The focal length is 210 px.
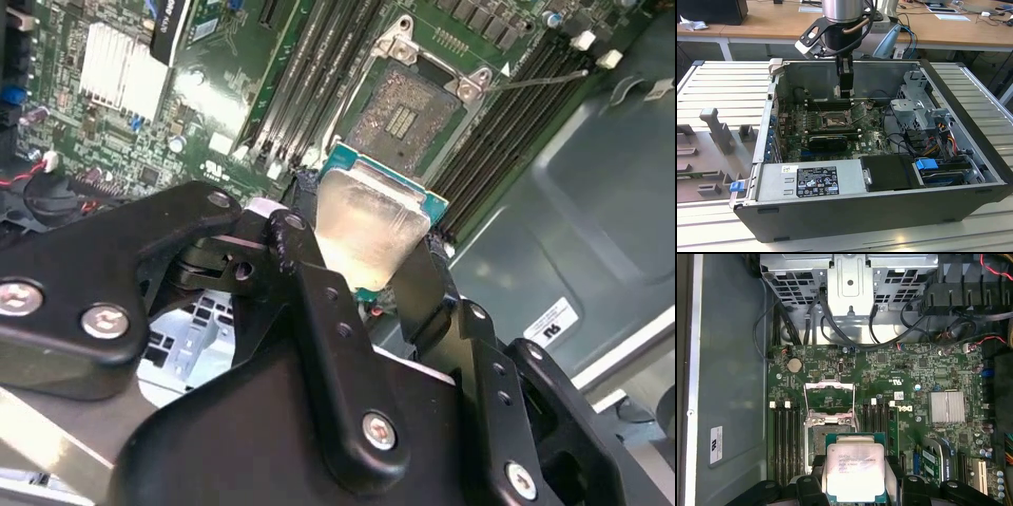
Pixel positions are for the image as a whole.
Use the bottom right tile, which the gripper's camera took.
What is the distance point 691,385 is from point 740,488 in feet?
0.450

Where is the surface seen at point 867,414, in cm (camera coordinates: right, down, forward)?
(3.3, 4.4, 28.7)

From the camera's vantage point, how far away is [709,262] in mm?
171

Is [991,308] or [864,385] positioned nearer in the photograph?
[991,308]

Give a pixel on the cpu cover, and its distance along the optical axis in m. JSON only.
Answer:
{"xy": [829, 393], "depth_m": 0.294}

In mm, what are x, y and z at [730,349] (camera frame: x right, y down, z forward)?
(-113, -33, 206)

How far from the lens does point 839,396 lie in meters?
0.293

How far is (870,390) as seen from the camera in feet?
0.962

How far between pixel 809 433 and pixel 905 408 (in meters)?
0.138

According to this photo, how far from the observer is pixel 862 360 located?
296 mm

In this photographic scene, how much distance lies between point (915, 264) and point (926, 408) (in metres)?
0.181

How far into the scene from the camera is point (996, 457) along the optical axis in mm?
274

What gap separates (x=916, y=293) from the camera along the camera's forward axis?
0.919 feet

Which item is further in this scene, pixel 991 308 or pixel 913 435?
pixel 913 435

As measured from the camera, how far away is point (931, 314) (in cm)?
24.9

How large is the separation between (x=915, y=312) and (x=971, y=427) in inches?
7.28

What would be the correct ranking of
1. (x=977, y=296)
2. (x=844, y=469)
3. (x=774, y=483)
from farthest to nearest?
1. (x=977, y=296)
2. (x=844, y=469)
3. (x=774, y=483)

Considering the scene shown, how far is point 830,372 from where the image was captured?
296 millimetres
